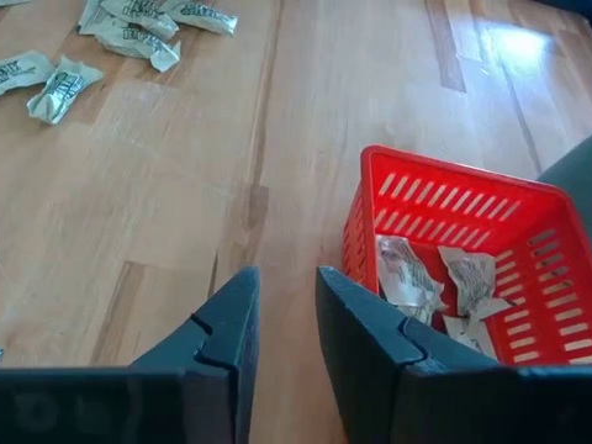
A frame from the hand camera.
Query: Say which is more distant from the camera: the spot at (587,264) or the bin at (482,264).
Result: The bin at (482,264).
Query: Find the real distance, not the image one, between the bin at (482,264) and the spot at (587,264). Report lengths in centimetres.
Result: 5.0 cm.
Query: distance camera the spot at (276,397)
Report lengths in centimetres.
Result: 17.9 cm.
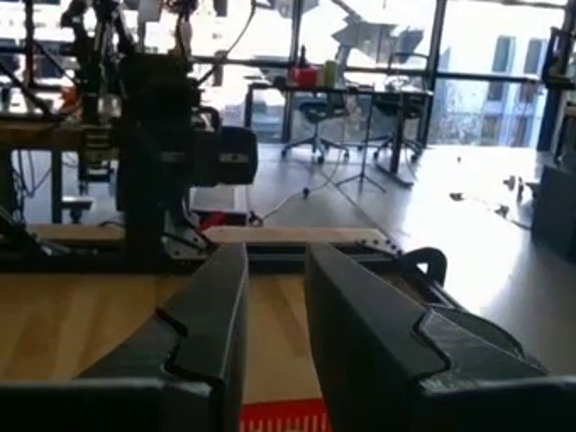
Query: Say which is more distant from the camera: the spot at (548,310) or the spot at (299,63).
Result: The spot at (299,63).
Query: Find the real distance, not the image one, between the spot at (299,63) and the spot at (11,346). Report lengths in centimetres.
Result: 425.1 cm.
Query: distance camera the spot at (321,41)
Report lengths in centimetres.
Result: 458.1 cm.
